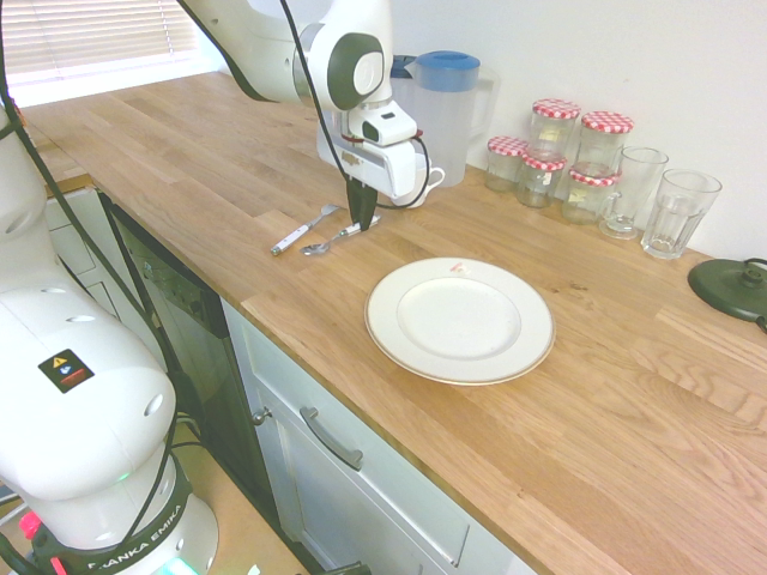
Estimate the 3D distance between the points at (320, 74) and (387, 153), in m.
0.145
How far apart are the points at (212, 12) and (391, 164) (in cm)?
27.1
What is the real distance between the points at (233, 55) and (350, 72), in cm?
14.0
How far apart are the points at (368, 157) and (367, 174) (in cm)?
2.5
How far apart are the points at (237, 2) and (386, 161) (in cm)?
25.1
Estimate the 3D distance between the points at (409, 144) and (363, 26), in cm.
15.9
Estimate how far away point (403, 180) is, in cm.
66.4
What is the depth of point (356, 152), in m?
0.706
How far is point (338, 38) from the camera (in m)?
0.522
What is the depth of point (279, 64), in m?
0.545
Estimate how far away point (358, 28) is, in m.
0.549
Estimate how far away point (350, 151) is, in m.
0.712
